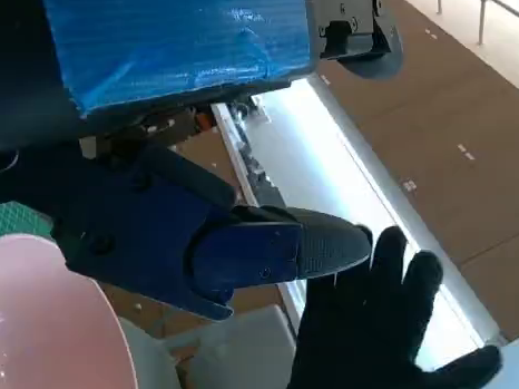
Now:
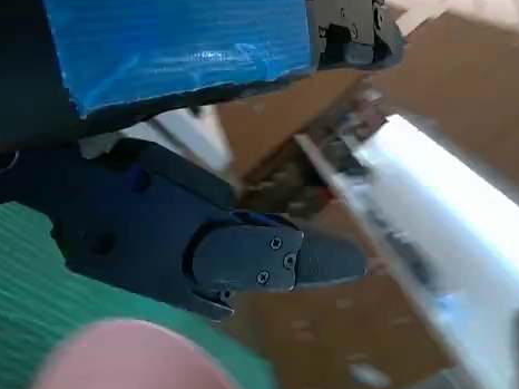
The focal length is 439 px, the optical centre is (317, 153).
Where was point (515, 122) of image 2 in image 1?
[403, 102]
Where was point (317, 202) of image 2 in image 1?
[198, 125]
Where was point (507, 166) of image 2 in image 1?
[384, 140]
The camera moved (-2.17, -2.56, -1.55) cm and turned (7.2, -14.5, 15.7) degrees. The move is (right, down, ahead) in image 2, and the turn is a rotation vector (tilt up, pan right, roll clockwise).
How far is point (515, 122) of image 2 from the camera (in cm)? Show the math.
Match in image 1: (403, 102)
Lens distortion: small
With the camera's turn undone = (403, 102) rotated by (-7.2, 14.5, -15.7) degrees = (513, 116)
Disparity in y = 116 − 122 = -6 px, too small to triangulate
Depth ≈ 227.2 cm
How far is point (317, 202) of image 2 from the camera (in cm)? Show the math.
Match in image 1: (198, 125)
Lens distortion: small
With the camera's turn undone = (198, 125) rotated by (-7.2, 14.5, -15.7) degrees = (315, 197)
Disparity in y = 197 − 202 = -5 px, too small to triangulate
Depth ≈ 294.0 cm
